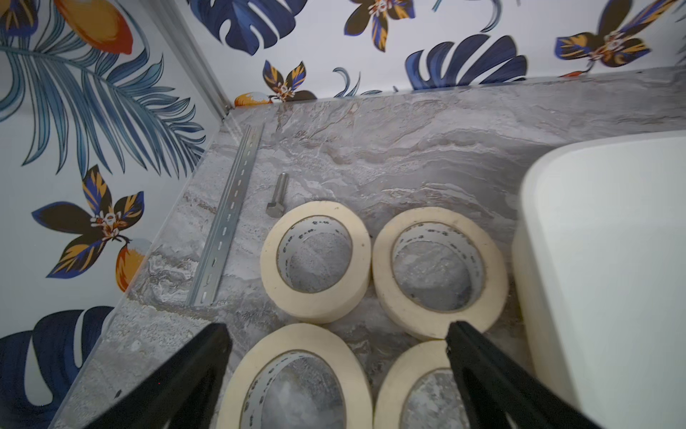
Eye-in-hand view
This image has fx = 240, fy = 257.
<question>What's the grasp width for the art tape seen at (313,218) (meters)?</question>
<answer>It measures about 0.113 m.</answer>
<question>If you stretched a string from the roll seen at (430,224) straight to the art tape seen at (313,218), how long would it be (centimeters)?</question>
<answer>I get 12.4 cm.</answer>
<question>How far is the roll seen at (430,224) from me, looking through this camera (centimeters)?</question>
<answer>Roughly 24.1 cm.</answer>
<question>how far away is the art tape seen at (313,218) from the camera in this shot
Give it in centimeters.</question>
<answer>The depth is 27.1 cm.</answer>
